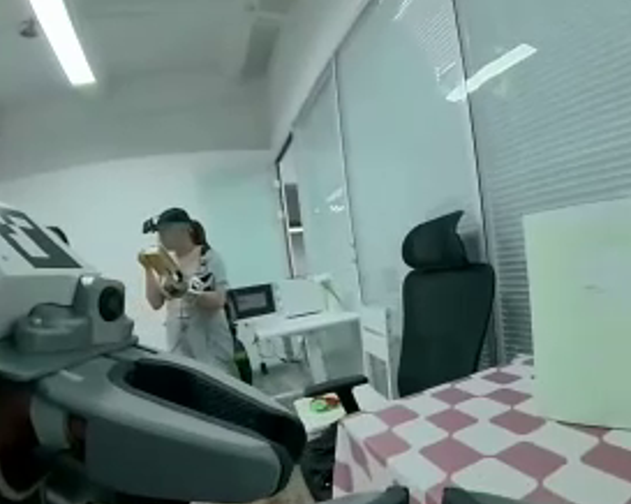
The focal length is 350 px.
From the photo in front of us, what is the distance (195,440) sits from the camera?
0.111m

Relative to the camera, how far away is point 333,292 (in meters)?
2.336

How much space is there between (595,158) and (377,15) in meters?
1.403

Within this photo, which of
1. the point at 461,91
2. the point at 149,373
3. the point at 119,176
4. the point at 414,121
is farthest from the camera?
the point at 119,176

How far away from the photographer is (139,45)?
331.9cm

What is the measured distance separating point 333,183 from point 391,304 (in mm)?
970

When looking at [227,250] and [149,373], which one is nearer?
[149,373]

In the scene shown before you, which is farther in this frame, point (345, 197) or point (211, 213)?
point (211, 213)

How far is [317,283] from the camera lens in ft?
7.741

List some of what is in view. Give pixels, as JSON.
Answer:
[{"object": "person", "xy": [174, 292]}]

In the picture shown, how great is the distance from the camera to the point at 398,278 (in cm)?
159.5

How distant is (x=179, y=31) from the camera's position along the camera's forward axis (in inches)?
128.03

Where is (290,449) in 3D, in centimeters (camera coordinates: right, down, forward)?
(-1.8, 10.3, 17.1)

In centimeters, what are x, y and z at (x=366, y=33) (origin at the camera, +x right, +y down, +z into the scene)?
(21.0, -116.5, 176.2)

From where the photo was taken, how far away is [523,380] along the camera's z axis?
602mm

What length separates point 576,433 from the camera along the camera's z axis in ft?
1.152

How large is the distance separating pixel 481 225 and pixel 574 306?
680 millimetres

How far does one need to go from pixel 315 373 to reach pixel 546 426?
69.24 inches
